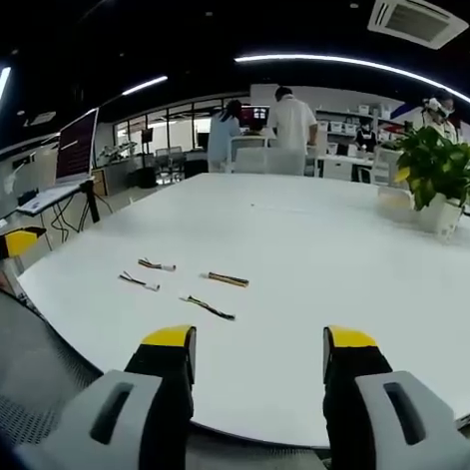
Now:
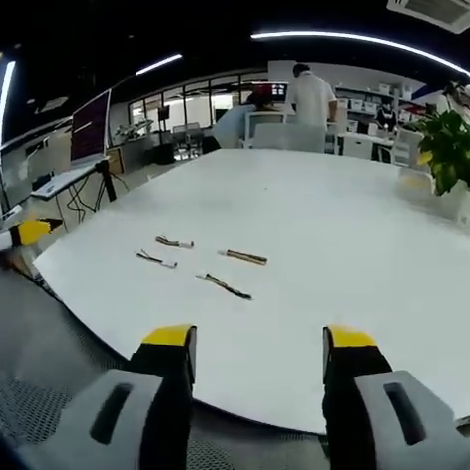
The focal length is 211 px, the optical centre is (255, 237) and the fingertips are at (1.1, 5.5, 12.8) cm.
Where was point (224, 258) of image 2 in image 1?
[206, 281]
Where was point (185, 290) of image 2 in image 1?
[168, 312]
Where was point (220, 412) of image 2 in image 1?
[212, 432]
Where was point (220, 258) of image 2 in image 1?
[202, 281]
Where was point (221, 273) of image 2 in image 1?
[203, 295]
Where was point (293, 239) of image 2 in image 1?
[274, 261]
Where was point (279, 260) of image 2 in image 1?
[261, 281]
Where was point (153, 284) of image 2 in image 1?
[136, 306]
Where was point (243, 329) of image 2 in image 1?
[229, 348]
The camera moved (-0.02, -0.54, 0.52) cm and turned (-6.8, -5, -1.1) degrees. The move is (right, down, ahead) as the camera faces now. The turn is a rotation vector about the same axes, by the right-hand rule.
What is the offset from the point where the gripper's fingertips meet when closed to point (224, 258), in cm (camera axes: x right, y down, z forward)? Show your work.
Match in image 1: (206, 281)
Lens distortion: small
With the camera's turn undone = (206, 281) rotated by (6.8, 5, 1.1) degrees = (225, 254)
Disparity in y = 254 − 258 = -4 px, too small to triangulate
Depth ≈ 33.3 cm
Right of the camera = (x − centre x) × depth / focal length = (224 − 255) × 33.3 / 211 = -4.9 cm
Down from the camera = (y − centre y) × depth / focal length = (258 − 237) × 33.3 / 211 = 3.3 cm
From the fingertips = (right, down, depth) − fingertips = (-4.9, 3.3, 33.3) − (1.1, 5.5, 12.8) = (-6.0, -2.2, 20.5) cm
Between the fingers? no
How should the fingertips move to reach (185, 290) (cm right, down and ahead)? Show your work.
Match in image 1: (168, 312)
Lens distortion: too large to triangulate
Depth ≈ 27.5 cm
Right of the camera ≈ -9.7 cm
Down from the camera ≈ 7.4 cm
From the fingertips = (right, down, depth) − fingertips = (-9.7, 7.4, 27.5) − (1.1, 5.5, 12.8) = (-10.8, 1.9, 14.7) cm
Between the fingers? no
